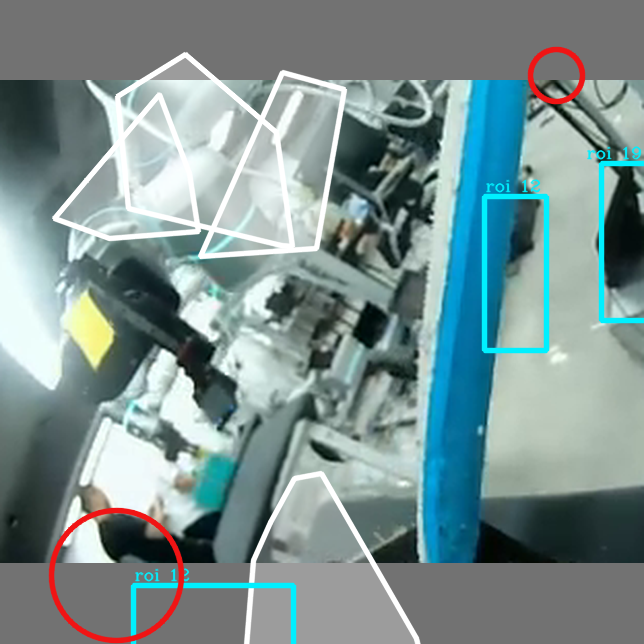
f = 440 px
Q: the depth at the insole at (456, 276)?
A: 62 millimeters.
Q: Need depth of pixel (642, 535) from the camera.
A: 161 millimeters.
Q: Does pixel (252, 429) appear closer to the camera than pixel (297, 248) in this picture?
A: No.
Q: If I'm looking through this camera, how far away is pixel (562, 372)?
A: 1306 millimeters.
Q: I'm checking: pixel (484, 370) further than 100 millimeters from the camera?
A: No.
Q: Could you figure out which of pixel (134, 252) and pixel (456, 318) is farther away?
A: Pixel (134, 252).
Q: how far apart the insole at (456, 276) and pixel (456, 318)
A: 6 millimeters.
